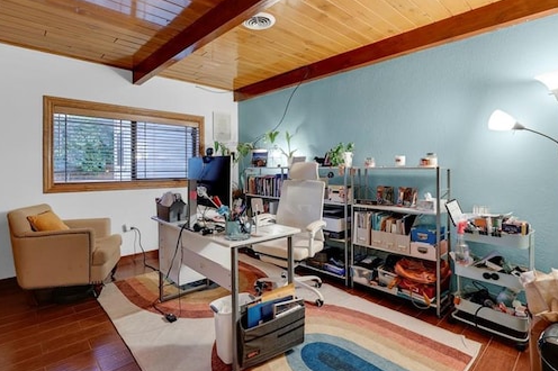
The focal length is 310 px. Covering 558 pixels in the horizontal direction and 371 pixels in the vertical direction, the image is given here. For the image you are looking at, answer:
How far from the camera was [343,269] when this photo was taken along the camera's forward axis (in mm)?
3179

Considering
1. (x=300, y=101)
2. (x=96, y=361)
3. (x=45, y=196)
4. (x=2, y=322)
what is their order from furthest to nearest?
1. (x=300, y=101)
2. (x=45, y=196)
3. (x=2, y=322)
4. (x=96, y=361)

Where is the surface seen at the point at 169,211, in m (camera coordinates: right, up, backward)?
(-0.88, -0.21, -2.40)

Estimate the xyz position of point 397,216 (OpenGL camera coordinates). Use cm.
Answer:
(108, -27, -301)

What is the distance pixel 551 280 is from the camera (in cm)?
190

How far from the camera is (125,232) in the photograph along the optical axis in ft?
11.7

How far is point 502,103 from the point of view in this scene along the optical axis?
257cm

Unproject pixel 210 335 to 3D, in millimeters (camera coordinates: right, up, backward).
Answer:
(-482, -1030, -2161)

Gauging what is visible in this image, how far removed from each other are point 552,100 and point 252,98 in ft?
10.6

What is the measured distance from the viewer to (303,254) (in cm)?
258

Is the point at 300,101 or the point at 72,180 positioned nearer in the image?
the point at 72,180

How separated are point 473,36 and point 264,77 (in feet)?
7.49

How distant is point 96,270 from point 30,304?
2.05 ft

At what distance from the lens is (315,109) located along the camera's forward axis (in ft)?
12.5

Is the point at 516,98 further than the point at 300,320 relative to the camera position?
Yes

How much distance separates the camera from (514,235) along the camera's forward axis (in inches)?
88.8

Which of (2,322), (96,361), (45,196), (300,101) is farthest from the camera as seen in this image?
(300,101)

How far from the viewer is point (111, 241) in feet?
9.39

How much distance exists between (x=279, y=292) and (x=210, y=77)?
9.83 ft

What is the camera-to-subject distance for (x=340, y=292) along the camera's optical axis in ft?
9.82

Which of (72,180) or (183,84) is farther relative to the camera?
(183,84)

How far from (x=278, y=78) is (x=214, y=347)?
315 cm

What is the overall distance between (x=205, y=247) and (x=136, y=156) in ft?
6.71
